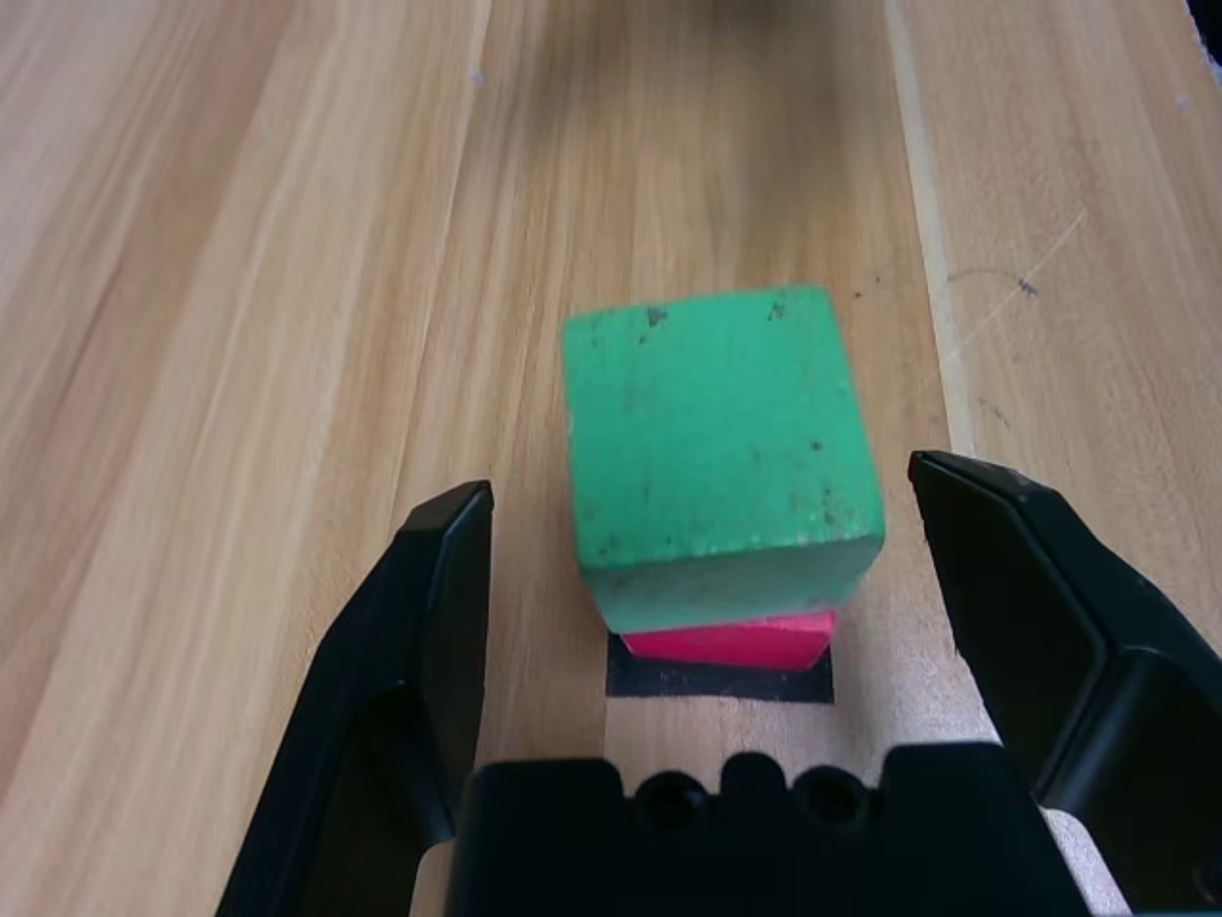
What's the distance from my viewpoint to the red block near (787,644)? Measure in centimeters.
~14.0 cm

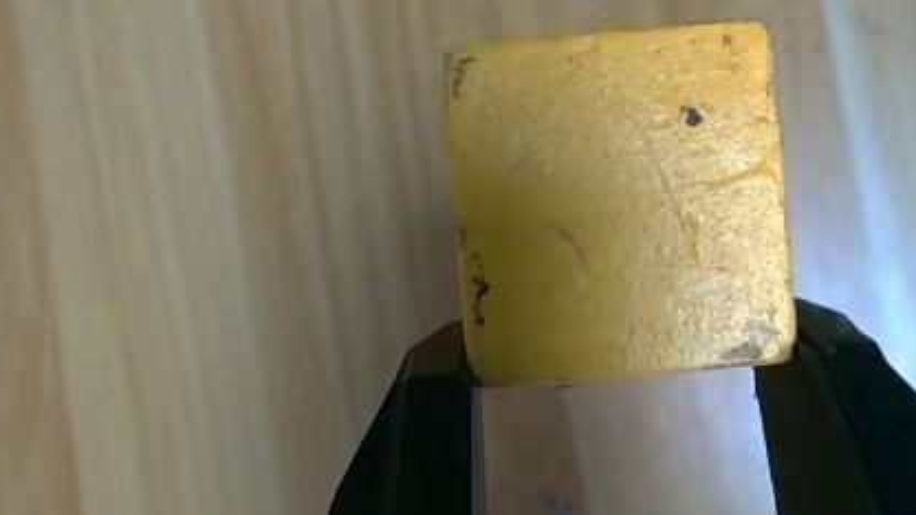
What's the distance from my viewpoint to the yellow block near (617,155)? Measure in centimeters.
~9.7 cm

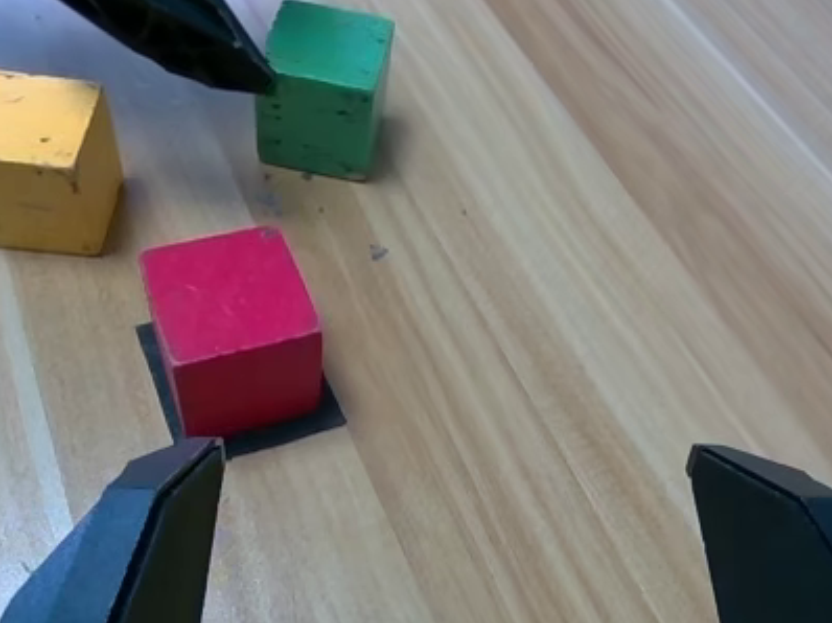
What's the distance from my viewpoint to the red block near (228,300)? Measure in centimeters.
~21.7 cm

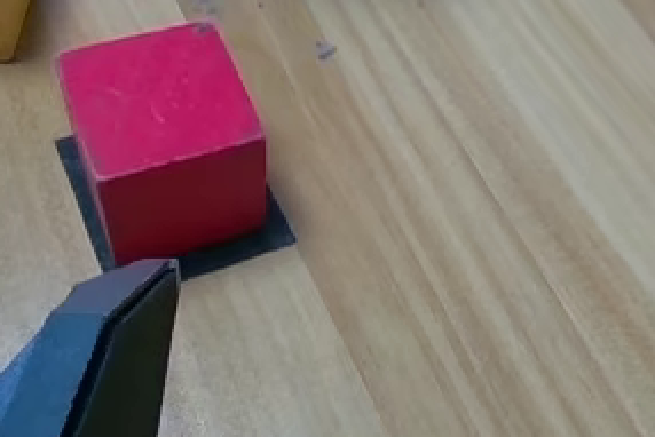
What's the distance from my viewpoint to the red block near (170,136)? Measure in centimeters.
~20.5 cm

